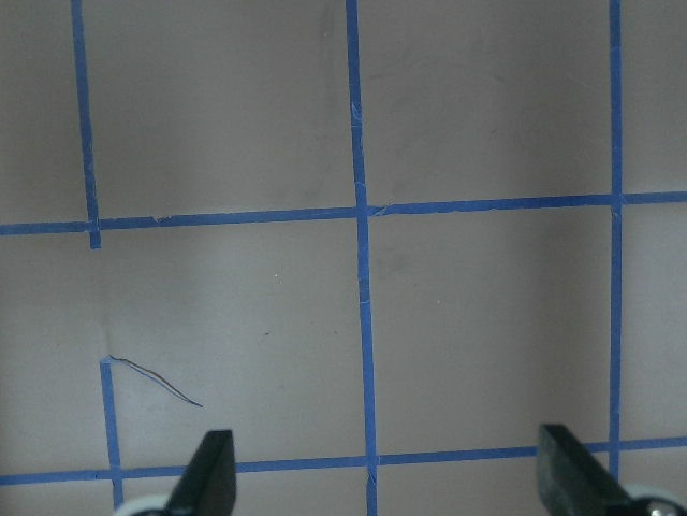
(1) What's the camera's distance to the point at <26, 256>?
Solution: 456 mm.
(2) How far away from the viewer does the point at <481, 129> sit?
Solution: 456 mm.
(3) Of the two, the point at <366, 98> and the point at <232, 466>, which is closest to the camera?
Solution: The point at <232, 466>.
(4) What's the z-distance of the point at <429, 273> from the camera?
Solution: 468 mm.
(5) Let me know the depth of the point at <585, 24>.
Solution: 449 mm.
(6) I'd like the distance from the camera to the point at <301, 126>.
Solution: 451 mm.
